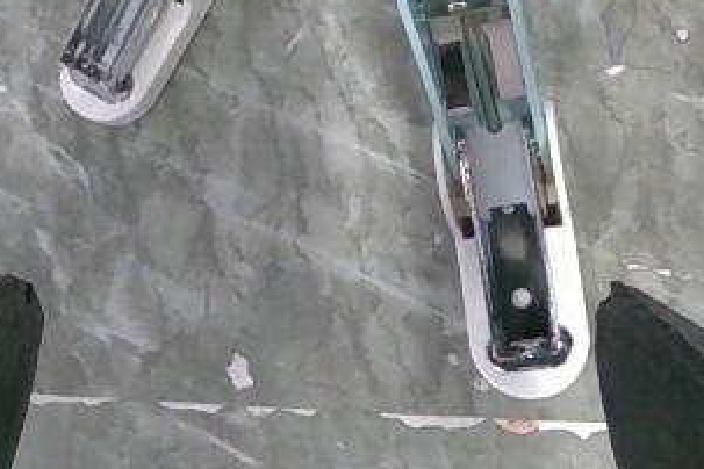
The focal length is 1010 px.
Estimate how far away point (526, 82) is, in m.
0.213
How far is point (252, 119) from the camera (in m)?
0.262
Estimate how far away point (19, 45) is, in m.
0.281
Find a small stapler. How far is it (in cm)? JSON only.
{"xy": [496, 140], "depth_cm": 21.8}
